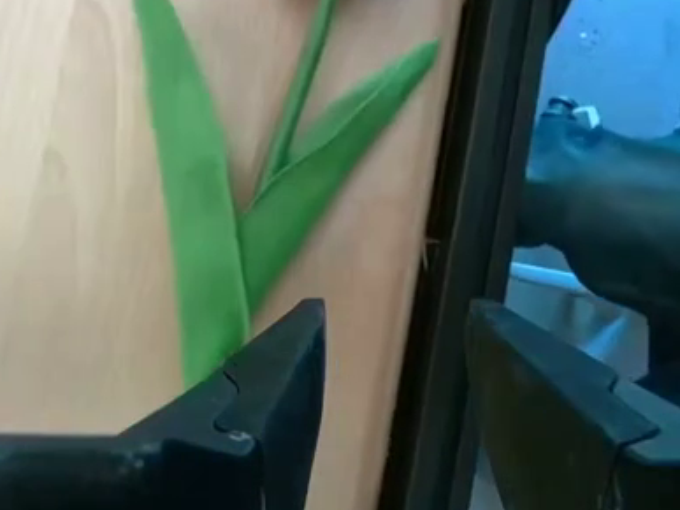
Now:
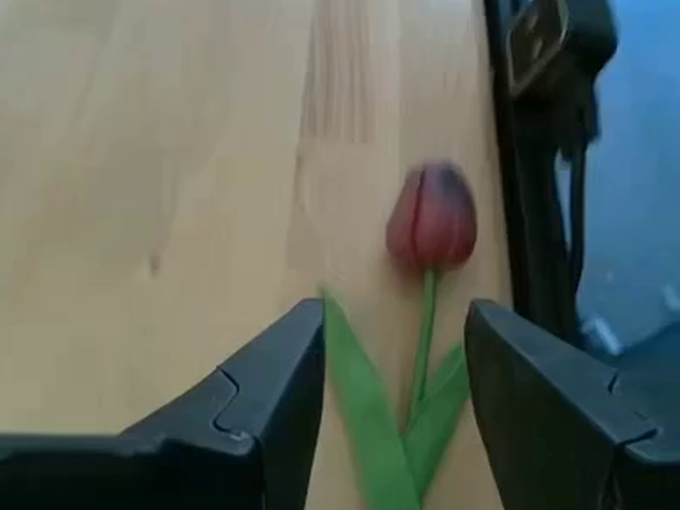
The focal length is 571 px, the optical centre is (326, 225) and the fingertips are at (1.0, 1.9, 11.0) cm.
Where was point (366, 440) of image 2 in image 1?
[185, 205]
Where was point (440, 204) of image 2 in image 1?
out of view
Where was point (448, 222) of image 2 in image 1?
out of view
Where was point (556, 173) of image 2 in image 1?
out of view
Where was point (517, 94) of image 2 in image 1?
out of view
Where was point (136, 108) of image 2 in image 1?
out of view
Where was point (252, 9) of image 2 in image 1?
out of view
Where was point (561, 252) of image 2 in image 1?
out of view
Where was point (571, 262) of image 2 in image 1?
out of view
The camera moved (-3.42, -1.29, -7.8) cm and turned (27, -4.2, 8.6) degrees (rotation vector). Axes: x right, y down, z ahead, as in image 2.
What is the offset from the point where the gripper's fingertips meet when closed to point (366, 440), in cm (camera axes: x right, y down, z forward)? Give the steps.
Same point in image 1: (185, 205)
Lens distortion: small
With the camera's turn undone = (185, 205) rotated by (-27, 4.2, -8.6) degrees = (237, 510)
Parallax in x = 237 - 366 = -129 px
Pixels from centre = 237 - 326 = -89 px
Depth = (focal length * move right - pixels from centre * move ahead) / parallax = (571 * (-3.42) - (-89) * (-7.8)) / (-129) = (-1952.82 - 694.2) / (-129) = -2647.02 / (-129) = 20.5 cm
Right of the camera = (x - centre x) * depth / focal length = (366 - 326) * 20.5 / 571 = 1.4 cm
Down from the camera = (y - centre y) * depth / focal length = (440 - 225) * 20.5 / 571 = 7.7 cm
Offset = (right, down, depth) - fingertips = (1.4, 7.7, 20.5) - (1.0, 1.9, 11.0) = (0.4, 5.8, 9.5) cm
Between the fingers? no
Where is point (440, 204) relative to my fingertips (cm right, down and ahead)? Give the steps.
Same point in image 1: out of view, so can't triangulate
Estimated depth: about 22.6 cm
Right of the camera = (x - centre x) * depth / focal length = (440 - 326) * 22.6 / 571 = 4.5 cm
Down from the camera = (y - centre y) * depth / focal length = (204 - 225) * 22.6 / 571 = -0.8 cm
Offset = (right, down, depth) - fingertips = (4.5, -0.8, 22.6) - (1.0, 1.9, 11.0) = (3.5, -2.7, 11.6) cm
Between the fingers? no
